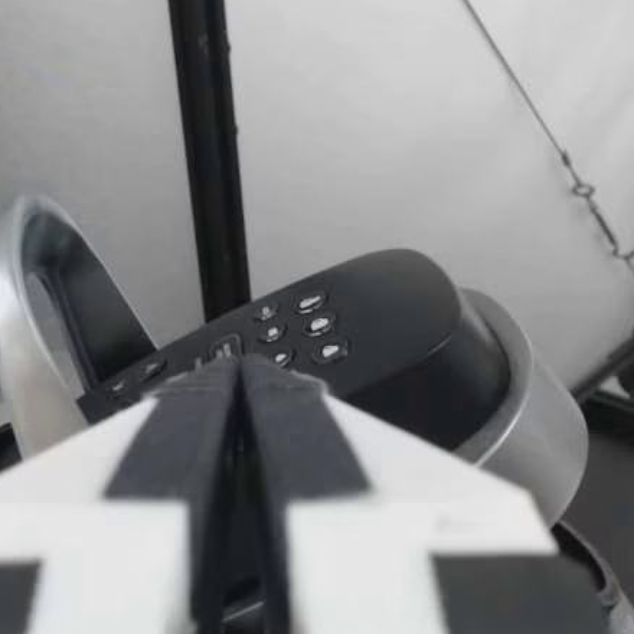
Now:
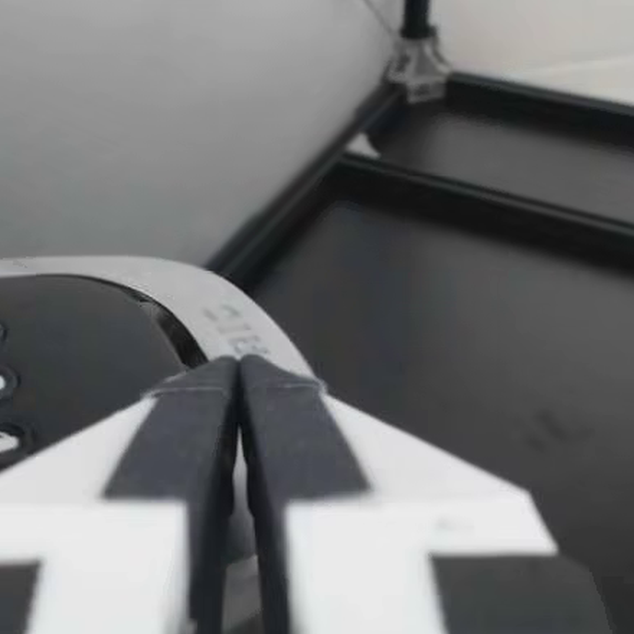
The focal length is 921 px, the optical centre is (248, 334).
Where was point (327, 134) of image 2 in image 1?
[583, 370]
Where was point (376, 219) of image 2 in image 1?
[624, 451]
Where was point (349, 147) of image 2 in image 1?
[601, 387]
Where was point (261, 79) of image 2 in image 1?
[533, 318]
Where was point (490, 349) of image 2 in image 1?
out of view
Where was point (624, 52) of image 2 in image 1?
out of view
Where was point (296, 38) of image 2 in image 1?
[565, 287]
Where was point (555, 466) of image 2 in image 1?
out of view
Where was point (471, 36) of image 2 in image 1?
out of view
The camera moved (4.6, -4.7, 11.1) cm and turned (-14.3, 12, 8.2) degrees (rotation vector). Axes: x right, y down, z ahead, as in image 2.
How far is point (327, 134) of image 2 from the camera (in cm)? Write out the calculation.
Match in image 1: (583, 370)
Lens distortion: small
Corrected for the turn = (583, 370) rotated by (14.3, -12, -8.2) degrees = (368, 107)
Disparity in x = 368 - 327 = 41 px
Pixels from centre = 368 - 248 = 120 px
Depth = (focal length * move right - pixels from centre * move ahead) / disparity = (921 * 4.6 - 120 * 11.1) / 41 = (4236.6 - 1332) / 41 = 2904.6 / 41 = 70.8 cm
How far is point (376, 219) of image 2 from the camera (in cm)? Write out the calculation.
Match in image 1: (624, 451)
Lens distortion: small
Corrected for the turn = (624, 451) rotated by (14.3, -12, -8.2) degrees = (411, 181)
Disparity in y = 181 - 219 = -38 px
Pixels from centre = 181 - 334 = -153 px
Depth = (focal length * move down - pixels from centre * move ahead) / disparity = (921 * (-4.7) - (-153) * 11.1) / (-38) = (-4328.7 - (-1698.3)) / (-38) = -2630.4 / (-38) = 69.2 cm
